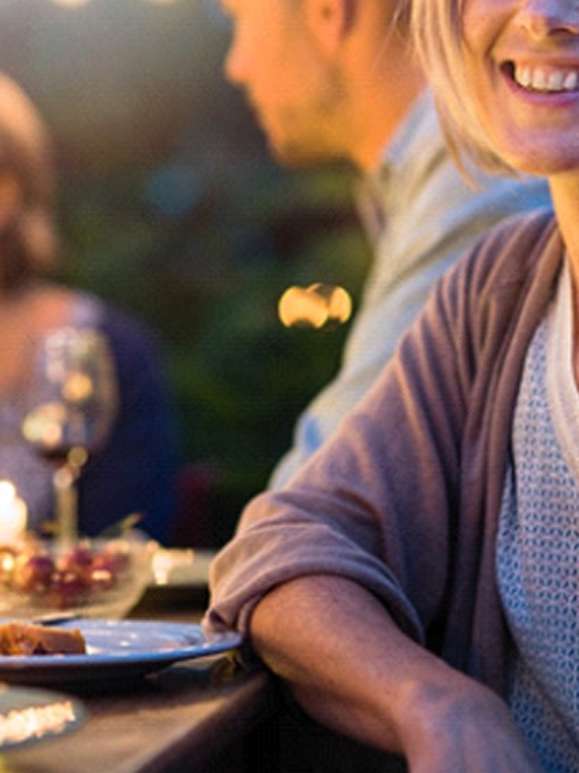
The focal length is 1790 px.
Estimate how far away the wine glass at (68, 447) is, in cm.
249.8
